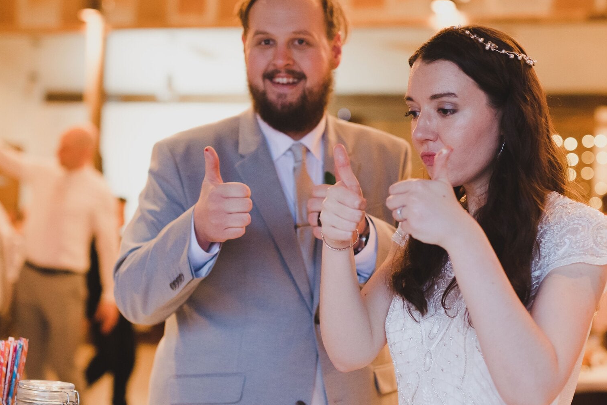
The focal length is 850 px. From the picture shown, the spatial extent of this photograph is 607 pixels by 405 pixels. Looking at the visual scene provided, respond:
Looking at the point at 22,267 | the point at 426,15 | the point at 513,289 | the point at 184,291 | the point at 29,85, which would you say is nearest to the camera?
the point at 513,289

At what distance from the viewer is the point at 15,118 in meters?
8.54

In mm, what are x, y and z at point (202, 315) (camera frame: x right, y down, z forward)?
(-232, 260, 1959)

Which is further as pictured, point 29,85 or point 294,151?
point 29,85

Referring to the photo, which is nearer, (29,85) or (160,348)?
(160,348)

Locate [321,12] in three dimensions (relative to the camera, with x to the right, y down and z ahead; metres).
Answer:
(0.05, -0.47, 2.10)

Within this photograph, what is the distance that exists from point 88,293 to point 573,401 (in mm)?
3092

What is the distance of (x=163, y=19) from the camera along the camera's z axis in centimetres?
670

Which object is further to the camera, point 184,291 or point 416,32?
point 416,32

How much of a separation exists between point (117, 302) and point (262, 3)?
0.79 m

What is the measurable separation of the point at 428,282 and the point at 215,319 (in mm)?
594

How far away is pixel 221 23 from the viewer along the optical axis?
6554 mm

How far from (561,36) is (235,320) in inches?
235

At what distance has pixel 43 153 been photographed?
28.0 ft

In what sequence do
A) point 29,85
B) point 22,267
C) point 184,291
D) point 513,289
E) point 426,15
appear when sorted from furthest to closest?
point 29,85, point 426,15, point 22,267, point 184,291, point 513,289

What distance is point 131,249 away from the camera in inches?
76.3

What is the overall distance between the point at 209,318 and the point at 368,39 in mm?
5542

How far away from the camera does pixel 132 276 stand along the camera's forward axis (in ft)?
6.13

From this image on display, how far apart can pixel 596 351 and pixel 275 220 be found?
8.71ft

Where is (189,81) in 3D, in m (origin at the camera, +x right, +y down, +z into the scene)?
(-1.01, -1.08, 7.61)

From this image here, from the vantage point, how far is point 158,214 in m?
2.01

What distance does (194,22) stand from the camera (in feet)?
21.8

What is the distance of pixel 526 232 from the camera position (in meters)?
1.43
